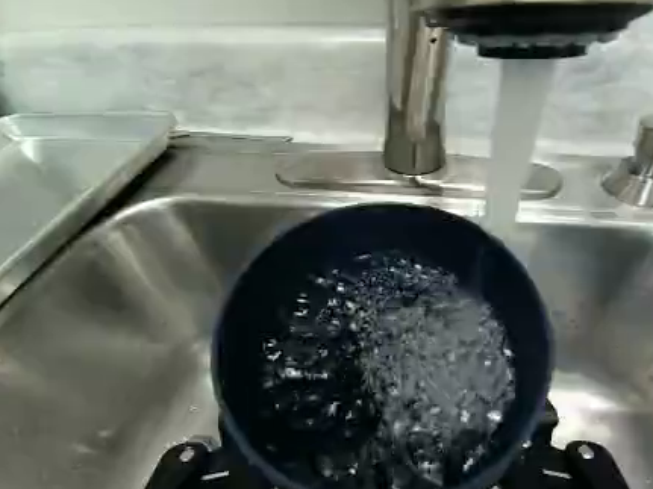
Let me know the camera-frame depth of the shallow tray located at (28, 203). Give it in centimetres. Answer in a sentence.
The camera sees the shallow tray located at (28, 203) at a depth of 39.1 cm.
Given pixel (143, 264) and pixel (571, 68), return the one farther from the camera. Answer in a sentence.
Between pixel (143, 264) and pixel (571, 68), the object deeper in the scene is pixel (143, 264).
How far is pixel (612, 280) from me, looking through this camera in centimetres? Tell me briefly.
The distance between the lens and pixel (612, 280) is 28.0 cm.
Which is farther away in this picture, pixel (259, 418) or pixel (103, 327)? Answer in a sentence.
Measured from the camera, the farther of pixel (259, 418) and pixel (103, 327) is pixel (103, 327).
